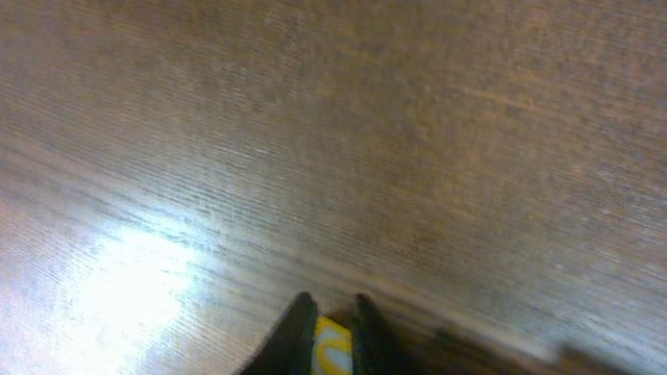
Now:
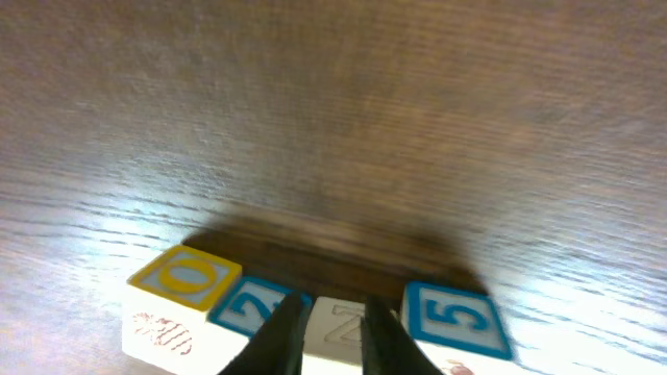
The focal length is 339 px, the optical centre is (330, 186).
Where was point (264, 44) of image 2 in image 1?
[491, 131]
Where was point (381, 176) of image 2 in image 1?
[599, 296]
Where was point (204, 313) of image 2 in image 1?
out of view
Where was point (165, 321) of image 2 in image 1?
out of view
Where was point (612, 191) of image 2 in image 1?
out of view
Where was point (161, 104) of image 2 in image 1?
[349, 167]
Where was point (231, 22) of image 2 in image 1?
[459, 103]
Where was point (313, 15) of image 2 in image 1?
[558, 112]
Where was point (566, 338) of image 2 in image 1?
out of view
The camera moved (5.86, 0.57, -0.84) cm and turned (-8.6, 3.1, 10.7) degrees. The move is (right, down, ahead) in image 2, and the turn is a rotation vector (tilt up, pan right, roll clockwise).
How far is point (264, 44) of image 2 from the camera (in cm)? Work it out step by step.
In image 1: (491, 131)
Lens distortion: small
With the camera's turn undone = (491, 131) rotated by (8.6, -3.1, -10.7) degrees = (458, 51)
Parallax in x = 458 - 264 = 194 px
Pixels from centre = 458 - 330 = 128 px
Depth = (focal length * move right - pixels from centre * move ahead) / parallax = (339 * 5.86 - 128 * (-0.84)) / 194 = (1986.54 - (-107.52)) / 194 = 2094.06 / 194 = 10.8 cm
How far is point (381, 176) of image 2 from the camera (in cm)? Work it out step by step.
In image 1: (599, 296)
Lens distortion: small
With the camera's turn undone = (599, 296) rotated by (8.6, -3.1, -10.7) degrees = (574, 193)
Parallax in x = 574 - 381 = 193 px
Pixels from centre = 574 - 330 = 244 px
Depth = (focal length * move right - pixels from centre * move ahead) / parallax = (339 * 5.86 - 244 * (-0.84)) / 193 = (1986.54 - (-204.96)) / 193 = 2191.5 / 193 = 11.4 cm
